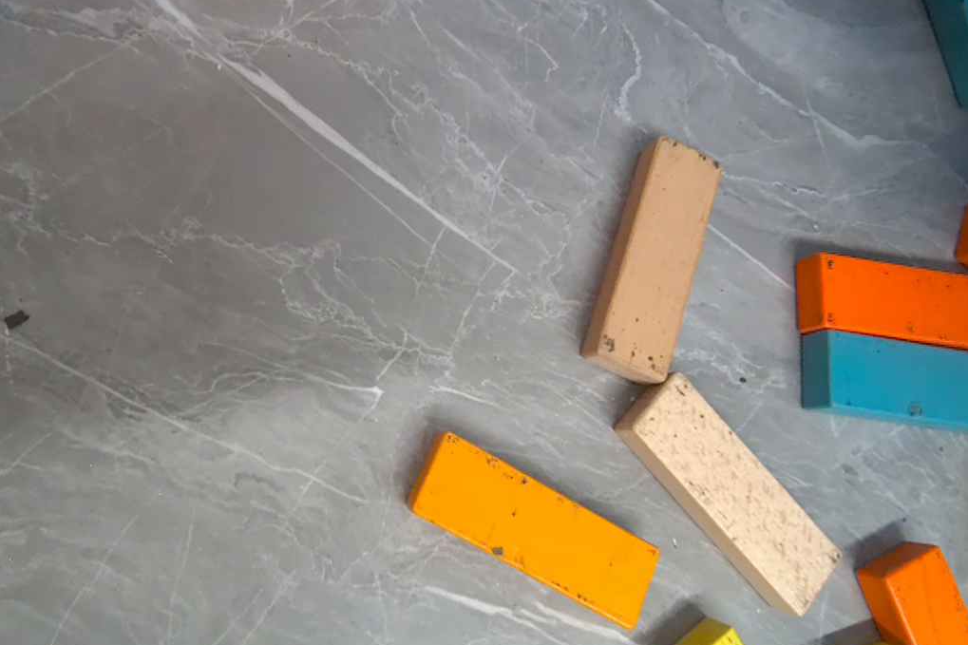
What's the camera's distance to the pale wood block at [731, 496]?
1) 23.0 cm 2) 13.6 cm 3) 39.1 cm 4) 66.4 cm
1

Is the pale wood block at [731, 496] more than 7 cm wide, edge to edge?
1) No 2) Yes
1

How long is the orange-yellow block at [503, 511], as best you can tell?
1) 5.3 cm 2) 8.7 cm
2

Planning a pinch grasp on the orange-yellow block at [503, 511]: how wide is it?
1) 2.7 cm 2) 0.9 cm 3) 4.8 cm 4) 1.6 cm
1

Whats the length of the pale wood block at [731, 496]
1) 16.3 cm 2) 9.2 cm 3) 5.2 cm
2

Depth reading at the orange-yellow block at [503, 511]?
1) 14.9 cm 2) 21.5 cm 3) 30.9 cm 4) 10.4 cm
2

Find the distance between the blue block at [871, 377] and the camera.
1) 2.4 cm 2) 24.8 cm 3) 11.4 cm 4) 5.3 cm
2

